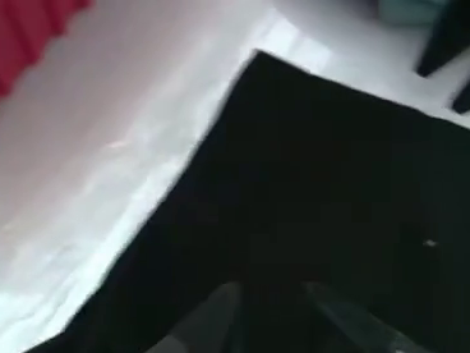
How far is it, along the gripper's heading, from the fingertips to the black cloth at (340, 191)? About 0.187 m
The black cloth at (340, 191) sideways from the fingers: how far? 0.065 m right
